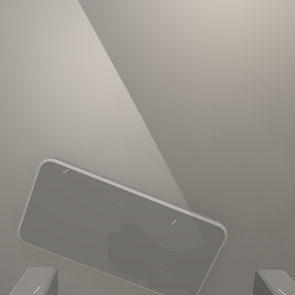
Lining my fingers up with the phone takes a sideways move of 1.7 centimeters left.
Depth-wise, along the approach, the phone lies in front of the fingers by 11.1 centimeters.
